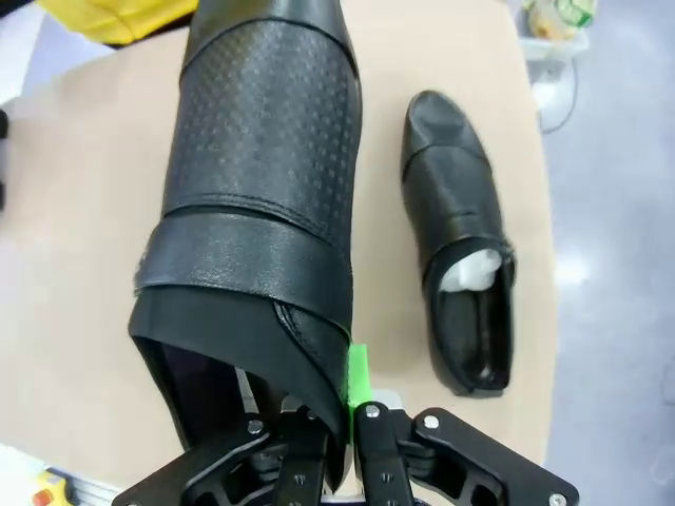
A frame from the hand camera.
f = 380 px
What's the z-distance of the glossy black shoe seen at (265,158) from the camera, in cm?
10.0 centimeters
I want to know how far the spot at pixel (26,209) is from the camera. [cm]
41.7 centimeters
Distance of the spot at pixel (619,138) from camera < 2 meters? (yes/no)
yes
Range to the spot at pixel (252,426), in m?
0.097 meters
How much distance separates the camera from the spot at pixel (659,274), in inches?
44.4 inches
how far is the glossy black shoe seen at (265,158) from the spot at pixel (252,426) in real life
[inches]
2.9 inches
